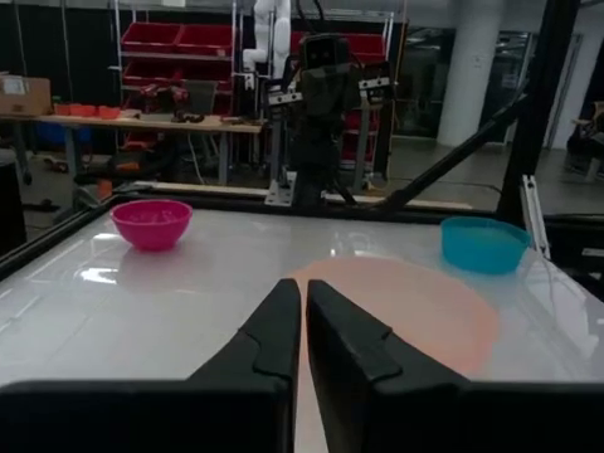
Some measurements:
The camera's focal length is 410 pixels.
point (227, 286) depth from viewpoint ... 500 millimeters
point (535, 223) depth (from camera) ... 700 millimeters
farther of point (459, 52) and point (47, 366) ... point (459, 52)
distance camera to point (511, 316) ... 482 millimeters
point (327, 247) camera range ... 640 millimeters
depth of point (66, 118) ... 2584 millimeters
